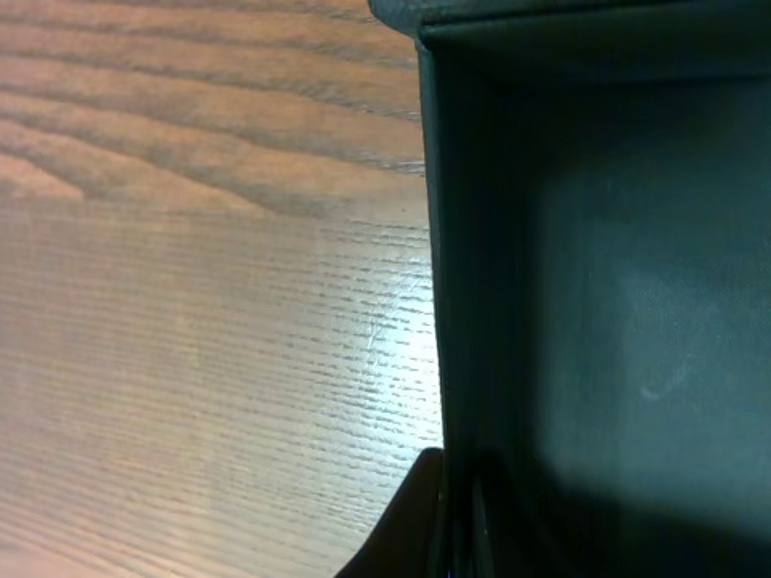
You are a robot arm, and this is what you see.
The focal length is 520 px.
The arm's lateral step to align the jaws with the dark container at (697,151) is 2.2 in to the right.
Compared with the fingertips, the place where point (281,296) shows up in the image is higher.
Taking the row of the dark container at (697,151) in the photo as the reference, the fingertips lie below it.
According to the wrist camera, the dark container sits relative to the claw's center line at 1.9 in up.
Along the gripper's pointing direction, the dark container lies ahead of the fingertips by 2.0 in.
